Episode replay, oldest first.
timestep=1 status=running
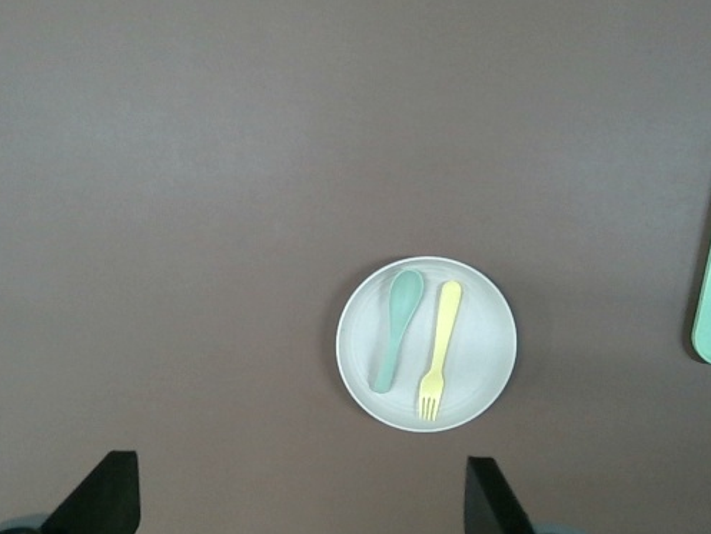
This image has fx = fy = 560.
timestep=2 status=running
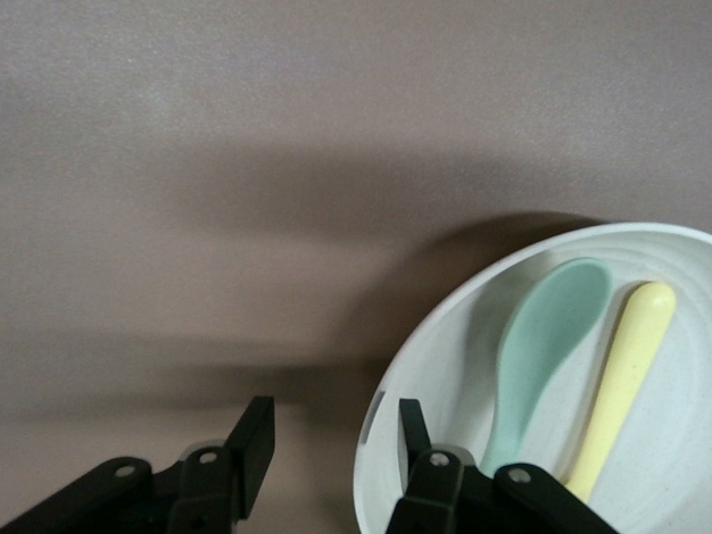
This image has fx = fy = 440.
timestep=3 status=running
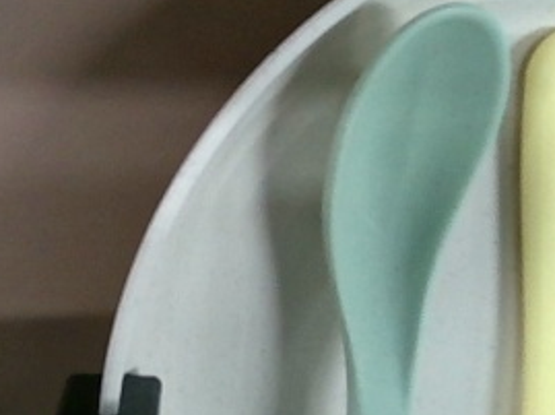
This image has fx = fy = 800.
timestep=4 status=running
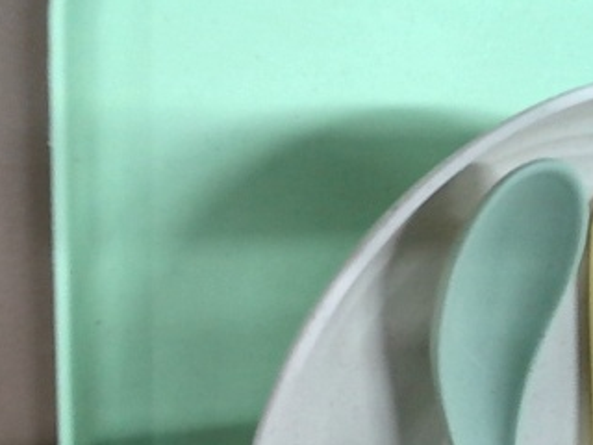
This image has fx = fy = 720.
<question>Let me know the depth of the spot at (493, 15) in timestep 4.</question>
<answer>Roughly 21.4 cm from the viewpoint.</answer>
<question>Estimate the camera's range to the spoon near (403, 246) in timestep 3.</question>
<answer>I'd say 17.1 cm.</answer>
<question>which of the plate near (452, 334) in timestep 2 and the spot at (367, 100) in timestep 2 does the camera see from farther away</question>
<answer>Looks like the plate near (452, 334) in timestep 2.</answer>
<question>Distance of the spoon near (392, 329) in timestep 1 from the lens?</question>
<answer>62.8 cm or so.</answer>
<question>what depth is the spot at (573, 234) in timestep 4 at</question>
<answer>It's roughly 17.1 cm from the lens.</answer>
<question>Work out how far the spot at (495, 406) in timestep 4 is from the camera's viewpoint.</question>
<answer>Roughly 17.5 cm.</answer>
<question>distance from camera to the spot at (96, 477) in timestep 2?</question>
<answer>Approximately 10.6 cm.</answer>
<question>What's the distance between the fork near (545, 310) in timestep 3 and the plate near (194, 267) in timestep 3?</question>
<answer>About 8.9 cm, straight-line.</answer>
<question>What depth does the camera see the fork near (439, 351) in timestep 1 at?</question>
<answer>About 63.0 cm.</answer>
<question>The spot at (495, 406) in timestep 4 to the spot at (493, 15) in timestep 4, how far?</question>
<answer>Roughly 11.2 cm in a straight line.</answer>
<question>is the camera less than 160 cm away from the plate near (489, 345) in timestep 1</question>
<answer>Yes.</answer>
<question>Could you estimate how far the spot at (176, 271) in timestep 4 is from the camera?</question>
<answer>Looks like 18.7 cm.</answer>
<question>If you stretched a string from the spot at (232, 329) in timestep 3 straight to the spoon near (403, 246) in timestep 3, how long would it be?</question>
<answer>Approximately 3.9 cm.</answer>
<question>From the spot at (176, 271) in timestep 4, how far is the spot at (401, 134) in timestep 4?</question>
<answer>~7.4 cm</answer>
